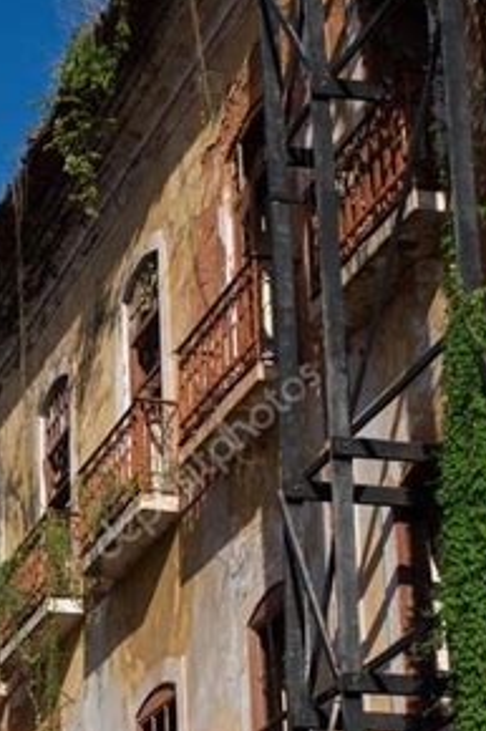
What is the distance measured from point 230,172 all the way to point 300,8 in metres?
2.18

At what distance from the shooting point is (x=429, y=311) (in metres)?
13.3

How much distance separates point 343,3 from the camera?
1518cm

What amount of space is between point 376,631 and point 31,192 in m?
7.50

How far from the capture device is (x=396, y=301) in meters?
13.7

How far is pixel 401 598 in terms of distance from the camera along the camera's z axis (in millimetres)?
13257

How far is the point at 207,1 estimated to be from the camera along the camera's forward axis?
16901 millimetres

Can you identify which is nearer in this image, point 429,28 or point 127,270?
point 429,28

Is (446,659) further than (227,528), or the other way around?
(227,528)

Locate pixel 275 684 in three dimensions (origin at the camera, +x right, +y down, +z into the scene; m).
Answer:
(0.21, 2.02, 14.82)

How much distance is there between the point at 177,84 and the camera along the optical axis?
1762 centimetres

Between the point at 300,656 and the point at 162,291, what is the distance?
16.8 feet

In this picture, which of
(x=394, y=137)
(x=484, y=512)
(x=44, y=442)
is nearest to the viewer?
(x=484, y=512)

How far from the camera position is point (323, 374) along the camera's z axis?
13.4 metres

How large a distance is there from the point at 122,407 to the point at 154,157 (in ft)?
6.33

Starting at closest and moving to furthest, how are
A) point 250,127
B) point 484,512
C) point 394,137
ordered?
1. point 484,512
2. point 394,137
3. point 250,127

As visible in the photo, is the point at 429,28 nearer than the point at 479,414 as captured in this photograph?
No

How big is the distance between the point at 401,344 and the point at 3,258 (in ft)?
25.9

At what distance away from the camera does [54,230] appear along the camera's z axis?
1985cm

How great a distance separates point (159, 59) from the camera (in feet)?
58.2

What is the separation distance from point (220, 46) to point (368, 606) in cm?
500

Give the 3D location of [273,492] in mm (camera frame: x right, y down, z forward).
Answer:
(194, 811, 14947)

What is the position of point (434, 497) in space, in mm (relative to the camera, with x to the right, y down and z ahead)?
(1040, 720, 12772)
